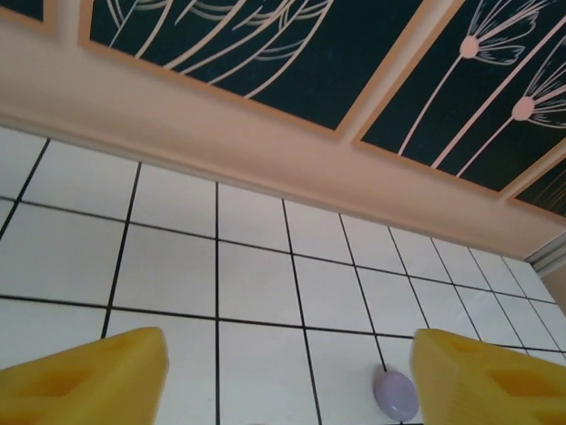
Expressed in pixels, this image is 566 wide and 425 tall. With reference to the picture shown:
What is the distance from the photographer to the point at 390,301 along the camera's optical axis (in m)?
0.49

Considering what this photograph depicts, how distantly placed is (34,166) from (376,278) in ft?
1.44

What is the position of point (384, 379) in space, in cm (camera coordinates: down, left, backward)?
(17.8, -10.8, -38.1)

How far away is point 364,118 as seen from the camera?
486 mm

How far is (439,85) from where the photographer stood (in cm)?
46.1

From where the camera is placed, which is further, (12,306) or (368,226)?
(368,226)

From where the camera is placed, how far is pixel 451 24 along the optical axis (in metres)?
0.41

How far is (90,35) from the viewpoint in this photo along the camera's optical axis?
14.62 inches

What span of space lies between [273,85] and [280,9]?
0.279ft

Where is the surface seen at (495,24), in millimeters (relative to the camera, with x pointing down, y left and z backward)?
(-217, -245, -411)

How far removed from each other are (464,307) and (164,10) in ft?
1.88

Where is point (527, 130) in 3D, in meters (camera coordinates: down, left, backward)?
(-0.123, -0.368, -0.536)

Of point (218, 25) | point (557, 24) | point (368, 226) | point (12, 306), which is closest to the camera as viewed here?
point (12, 306)

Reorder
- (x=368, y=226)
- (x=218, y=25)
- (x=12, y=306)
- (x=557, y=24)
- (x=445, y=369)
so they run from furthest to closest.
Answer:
(x=368, y=226), (x=557, y=24), (x=218, y=25), (x=12, y=306), (x=445, y=369)

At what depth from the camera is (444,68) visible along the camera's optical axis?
0.45 m

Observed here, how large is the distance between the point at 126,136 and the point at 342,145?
11.48 inches

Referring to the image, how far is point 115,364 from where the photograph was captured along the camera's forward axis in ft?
0.23

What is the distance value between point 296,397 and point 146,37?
396 mm

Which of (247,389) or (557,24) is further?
(557,24)

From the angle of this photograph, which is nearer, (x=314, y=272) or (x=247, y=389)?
(x=247, y=389)

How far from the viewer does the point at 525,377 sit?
0.228 feet

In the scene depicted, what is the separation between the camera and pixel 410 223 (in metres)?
0.65

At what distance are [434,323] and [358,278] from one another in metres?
0.13
